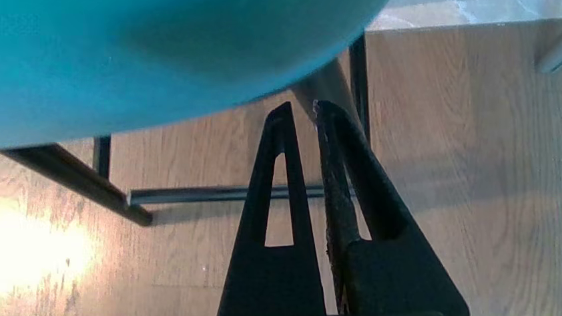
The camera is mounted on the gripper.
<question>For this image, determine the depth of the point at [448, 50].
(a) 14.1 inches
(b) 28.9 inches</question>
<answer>b</answer>
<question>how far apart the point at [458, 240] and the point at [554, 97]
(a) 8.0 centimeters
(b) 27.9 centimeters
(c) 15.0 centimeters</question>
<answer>b</answer>
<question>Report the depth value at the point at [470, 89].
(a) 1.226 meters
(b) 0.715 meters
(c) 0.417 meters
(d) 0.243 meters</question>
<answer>b</answer>
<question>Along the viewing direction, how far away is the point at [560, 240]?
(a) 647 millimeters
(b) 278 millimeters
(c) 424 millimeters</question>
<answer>a</answer>
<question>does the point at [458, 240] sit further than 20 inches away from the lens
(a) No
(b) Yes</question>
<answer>b</answer>
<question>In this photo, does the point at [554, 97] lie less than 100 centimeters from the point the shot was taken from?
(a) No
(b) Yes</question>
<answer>b</answer>
